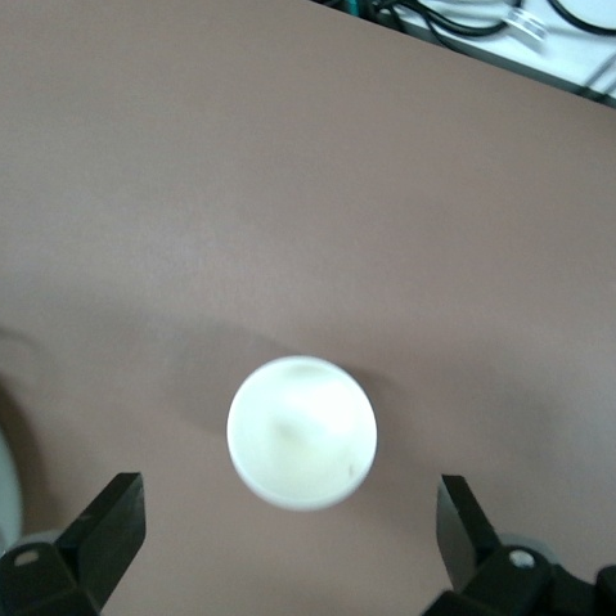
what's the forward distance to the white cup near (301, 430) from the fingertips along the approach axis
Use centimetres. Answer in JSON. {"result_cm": 11.0}
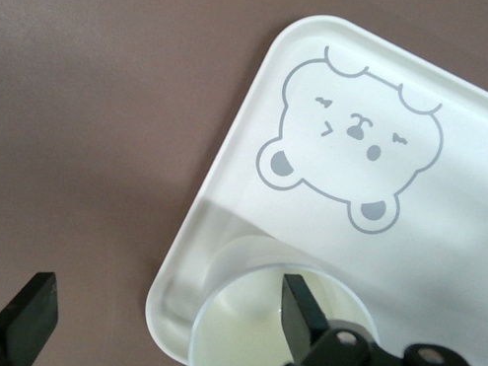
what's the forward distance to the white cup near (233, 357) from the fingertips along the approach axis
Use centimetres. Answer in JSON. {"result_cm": 3.3}
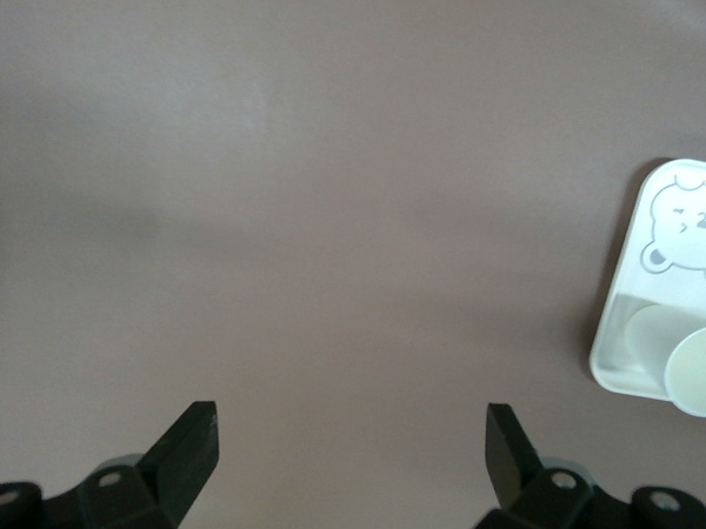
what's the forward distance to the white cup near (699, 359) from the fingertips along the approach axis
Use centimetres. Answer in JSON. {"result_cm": 20.1}
